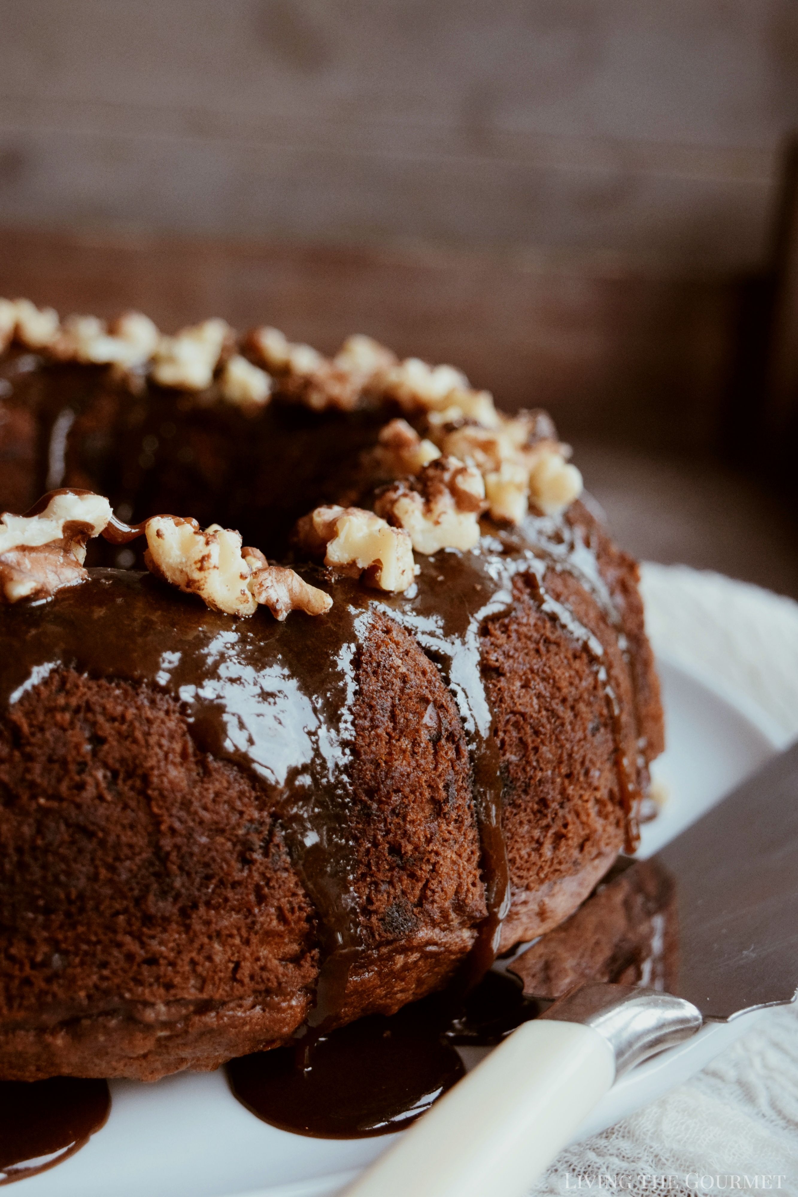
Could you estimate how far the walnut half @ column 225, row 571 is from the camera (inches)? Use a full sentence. From where the picture was taken, the walnut half @ column 225, row 571 is about 13 inches away.
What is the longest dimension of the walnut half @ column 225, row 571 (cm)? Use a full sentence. The actual length of the walnut half @ column 225, row 571 is close to 4 centimeters.
